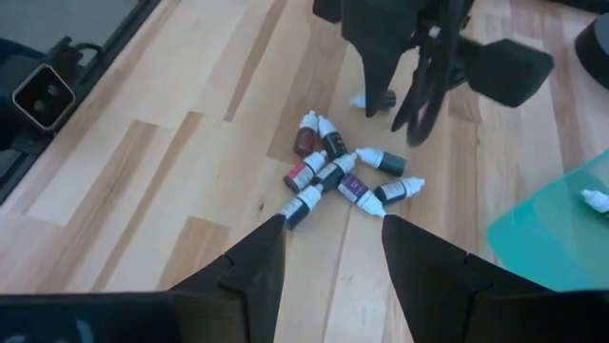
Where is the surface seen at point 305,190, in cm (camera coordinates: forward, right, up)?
(26.8, 0.1, -1.5)

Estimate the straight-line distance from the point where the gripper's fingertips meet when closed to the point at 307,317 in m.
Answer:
0.158

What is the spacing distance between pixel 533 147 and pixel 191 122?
1.205ft

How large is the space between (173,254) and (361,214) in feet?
0.529

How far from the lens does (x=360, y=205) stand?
27.3 centimetres

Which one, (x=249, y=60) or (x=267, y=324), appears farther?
(x=249, y=60)

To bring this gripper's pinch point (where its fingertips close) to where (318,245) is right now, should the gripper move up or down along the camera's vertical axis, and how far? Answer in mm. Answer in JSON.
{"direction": "down", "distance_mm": 43}

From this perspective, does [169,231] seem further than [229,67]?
No

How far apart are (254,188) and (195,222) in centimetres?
5.8

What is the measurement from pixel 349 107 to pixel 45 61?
27.5 centimetres

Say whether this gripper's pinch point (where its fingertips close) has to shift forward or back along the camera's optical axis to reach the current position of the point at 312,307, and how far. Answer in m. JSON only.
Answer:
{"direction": "forward", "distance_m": 0.131}

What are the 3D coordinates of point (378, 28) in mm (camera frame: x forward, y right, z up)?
(193, 46, 91)

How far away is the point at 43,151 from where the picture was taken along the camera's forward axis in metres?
0.269

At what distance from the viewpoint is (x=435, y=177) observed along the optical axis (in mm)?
307

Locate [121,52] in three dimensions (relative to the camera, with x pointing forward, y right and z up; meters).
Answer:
(0.328, -0.197, 0.129)

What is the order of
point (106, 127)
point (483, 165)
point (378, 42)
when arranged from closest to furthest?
1. point (378, 42)
2. point (106, 127)
3. point (483, 165)

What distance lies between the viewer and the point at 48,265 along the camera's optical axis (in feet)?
0.755

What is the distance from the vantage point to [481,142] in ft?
1.100

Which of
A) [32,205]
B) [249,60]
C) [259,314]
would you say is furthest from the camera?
[249,60]

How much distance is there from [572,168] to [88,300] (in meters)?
0.436

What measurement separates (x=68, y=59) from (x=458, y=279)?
1.145 ft

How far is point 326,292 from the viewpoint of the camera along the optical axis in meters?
0.246

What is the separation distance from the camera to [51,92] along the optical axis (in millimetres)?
260

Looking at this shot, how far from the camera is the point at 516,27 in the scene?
435 millimetres

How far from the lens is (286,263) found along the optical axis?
0.253m

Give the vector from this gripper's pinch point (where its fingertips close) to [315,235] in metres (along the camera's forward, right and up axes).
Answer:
(0.157, -0.002, -0.035)
